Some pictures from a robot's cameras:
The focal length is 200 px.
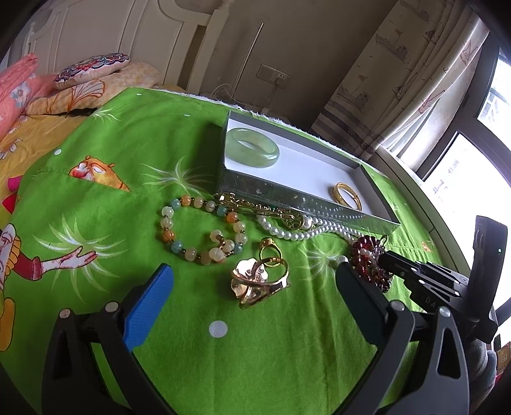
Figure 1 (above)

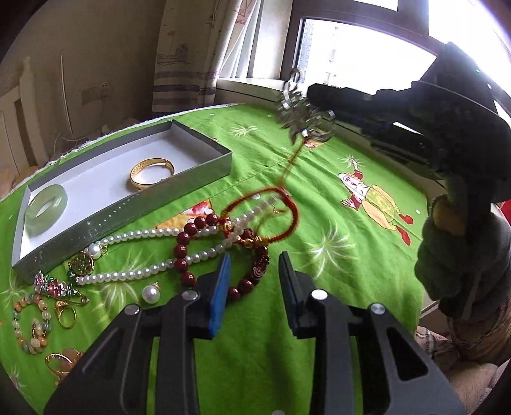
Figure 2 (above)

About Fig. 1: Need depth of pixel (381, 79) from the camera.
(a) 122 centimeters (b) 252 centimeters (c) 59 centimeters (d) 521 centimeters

(c)

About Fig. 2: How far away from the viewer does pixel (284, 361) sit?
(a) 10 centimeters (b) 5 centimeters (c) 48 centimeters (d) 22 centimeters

(a)

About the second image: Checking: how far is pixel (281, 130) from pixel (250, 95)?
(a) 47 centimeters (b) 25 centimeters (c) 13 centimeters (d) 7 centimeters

(b)

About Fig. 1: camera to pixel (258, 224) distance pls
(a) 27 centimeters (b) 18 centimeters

(b)

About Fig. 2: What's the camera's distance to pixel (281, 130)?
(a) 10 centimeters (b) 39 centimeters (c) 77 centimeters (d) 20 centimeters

(b)

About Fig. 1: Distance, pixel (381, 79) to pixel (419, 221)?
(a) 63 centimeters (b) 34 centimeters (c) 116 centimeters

(a)

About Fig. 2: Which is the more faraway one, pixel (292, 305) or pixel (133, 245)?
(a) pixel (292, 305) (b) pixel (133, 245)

(b)

